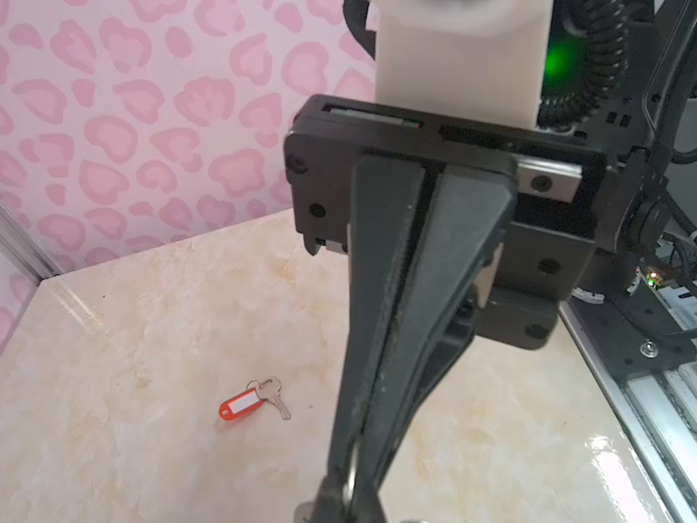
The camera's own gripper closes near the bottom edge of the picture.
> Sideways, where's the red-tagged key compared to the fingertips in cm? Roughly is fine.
Left by 10 centimeters
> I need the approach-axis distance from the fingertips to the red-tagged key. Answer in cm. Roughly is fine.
About 28 centimeters
